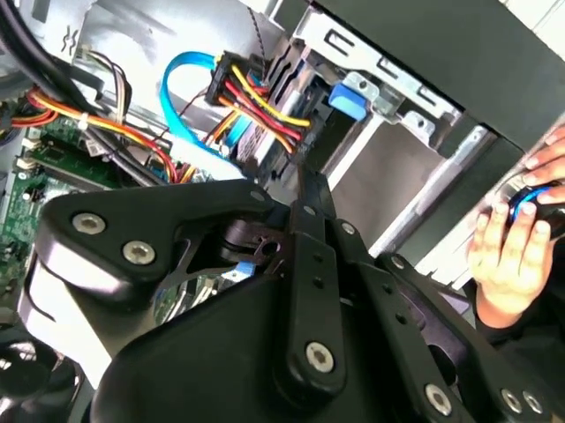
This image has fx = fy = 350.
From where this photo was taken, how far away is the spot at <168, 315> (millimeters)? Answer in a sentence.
Looking through the camera, the spot at <168, 315> is about 322 millimeters away.

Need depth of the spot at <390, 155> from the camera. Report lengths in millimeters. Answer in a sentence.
The estimated depth of the spot at <390, 155> from the camera is 250 millimeters.

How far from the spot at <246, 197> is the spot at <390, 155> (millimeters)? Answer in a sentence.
The vector from the spot at <390, 155> to the spot at <246, 197> has a length of 167 millimeters.

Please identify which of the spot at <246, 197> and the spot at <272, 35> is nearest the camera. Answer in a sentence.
Between the spot at <246, 197> and the spot at <272, 35>, the one closer to the camera is the spot at <246, 197>.

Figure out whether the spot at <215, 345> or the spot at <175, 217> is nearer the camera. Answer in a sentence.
In the depth comparison of the spot at <175, 217> and the spot at <215, 345>, the closer one is the spot at <215, 345>.

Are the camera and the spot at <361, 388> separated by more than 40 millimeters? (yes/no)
yes

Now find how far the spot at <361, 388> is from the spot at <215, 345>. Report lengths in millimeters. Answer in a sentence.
The vector from the spot at <215, 345> to the spot at <361, 388> has a length of 31 millimeters.

